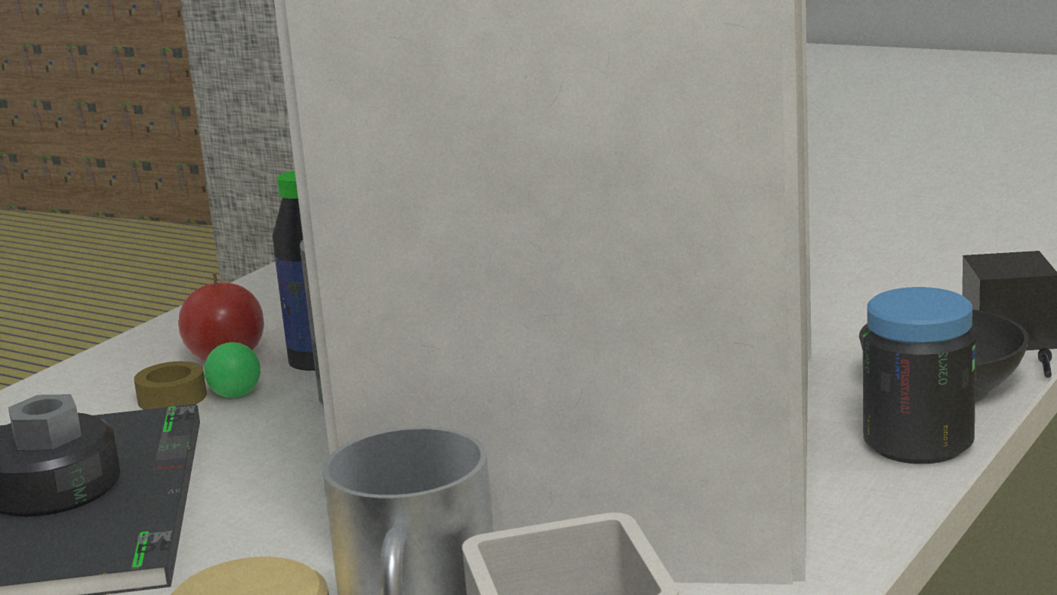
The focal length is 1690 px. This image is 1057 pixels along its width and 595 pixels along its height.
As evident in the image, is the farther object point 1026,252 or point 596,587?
point 1026,252

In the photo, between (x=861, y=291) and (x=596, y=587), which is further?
(x=861, y=291)

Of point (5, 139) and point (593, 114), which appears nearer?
point (593, 114)

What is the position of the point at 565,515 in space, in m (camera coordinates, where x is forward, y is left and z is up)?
(0.914, -0.020, -0.118)

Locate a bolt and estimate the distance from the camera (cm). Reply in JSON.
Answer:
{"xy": [1046, 359], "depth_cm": 115.4}

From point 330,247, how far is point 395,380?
0.080 meters

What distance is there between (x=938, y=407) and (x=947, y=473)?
41 millimetres

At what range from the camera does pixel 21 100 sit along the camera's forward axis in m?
4.913

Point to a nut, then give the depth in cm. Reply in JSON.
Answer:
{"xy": [44, 422], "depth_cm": 102.0}

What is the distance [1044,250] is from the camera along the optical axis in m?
1.387

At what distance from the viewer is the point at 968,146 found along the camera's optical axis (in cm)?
170.2

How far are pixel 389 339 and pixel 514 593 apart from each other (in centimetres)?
15.8

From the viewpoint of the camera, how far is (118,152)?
481.9 cm

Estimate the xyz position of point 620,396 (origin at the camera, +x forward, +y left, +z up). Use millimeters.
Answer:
(885, -49, -52)

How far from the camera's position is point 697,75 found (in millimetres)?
820

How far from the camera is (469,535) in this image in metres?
0.821

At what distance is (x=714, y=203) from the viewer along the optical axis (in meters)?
0.841

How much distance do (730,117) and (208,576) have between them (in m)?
0.362

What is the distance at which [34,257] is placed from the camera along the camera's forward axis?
4601 mm
